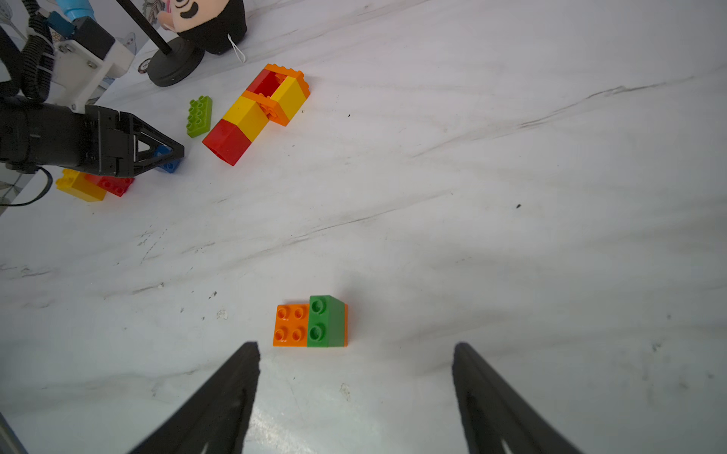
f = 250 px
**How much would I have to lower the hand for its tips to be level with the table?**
Approx. 0.119 m

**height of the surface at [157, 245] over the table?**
Approx. 0.000 m

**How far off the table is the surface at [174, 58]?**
Approx. 0.019 m

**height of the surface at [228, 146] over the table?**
Approx. 0.023 m

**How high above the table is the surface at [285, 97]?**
Approx. 0.027 m

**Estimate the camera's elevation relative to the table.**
Approx. 0.224 m

